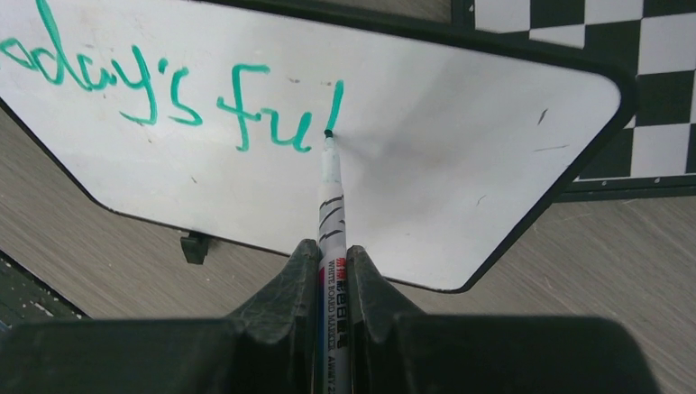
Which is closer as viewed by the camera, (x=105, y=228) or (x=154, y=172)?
(x=154, y=172)

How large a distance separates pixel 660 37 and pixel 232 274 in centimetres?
36.5

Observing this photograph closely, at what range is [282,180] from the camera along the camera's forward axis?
0.216 m

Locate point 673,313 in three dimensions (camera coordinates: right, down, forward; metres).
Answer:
(0.265, 0.095, 0.315)

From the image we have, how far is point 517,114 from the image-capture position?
0.476 feet

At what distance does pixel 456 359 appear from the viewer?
0.032 metres

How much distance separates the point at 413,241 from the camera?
243 mm

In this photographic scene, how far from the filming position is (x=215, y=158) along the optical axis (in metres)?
0.211

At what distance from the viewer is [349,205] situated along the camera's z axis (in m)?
0.222

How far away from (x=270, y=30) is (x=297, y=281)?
0.090 meters

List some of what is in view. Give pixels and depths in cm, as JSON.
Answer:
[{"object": "white whiteboard marker", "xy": [332, 209], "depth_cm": 14.1}, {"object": "board", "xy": [469, 182], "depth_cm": 18.4}]

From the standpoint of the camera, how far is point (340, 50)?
13.9cm

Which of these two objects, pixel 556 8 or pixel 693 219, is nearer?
pixel 556 8

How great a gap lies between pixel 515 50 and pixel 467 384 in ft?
0.393

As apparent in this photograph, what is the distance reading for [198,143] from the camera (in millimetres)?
202

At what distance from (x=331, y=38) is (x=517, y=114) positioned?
7.3cm

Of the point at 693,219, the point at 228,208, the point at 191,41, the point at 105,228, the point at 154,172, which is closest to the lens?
the point at 191,41

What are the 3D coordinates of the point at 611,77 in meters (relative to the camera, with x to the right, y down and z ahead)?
(0.084, -0.038, 0.125)
